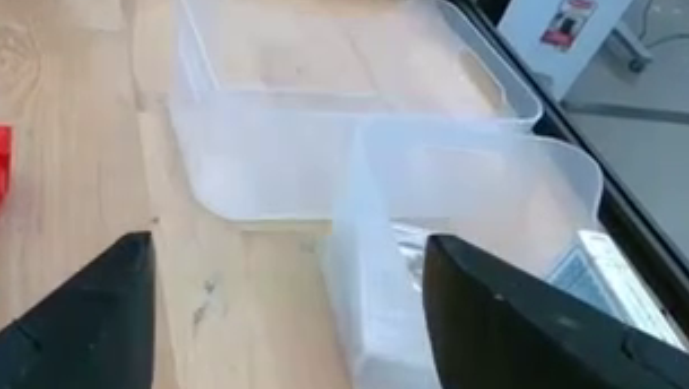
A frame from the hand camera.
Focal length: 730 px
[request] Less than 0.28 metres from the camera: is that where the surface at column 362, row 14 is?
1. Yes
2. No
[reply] 2
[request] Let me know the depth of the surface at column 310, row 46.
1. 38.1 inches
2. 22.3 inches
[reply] 2
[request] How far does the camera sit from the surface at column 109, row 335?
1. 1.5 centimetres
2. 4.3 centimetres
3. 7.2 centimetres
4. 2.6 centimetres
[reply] 3
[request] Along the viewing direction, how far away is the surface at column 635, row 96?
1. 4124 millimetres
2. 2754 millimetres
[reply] 2
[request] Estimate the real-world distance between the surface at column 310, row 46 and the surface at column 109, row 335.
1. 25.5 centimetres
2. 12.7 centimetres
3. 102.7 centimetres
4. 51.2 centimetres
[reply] 4
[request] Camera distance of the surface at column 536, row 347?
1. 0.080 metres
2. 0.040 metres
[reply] 1
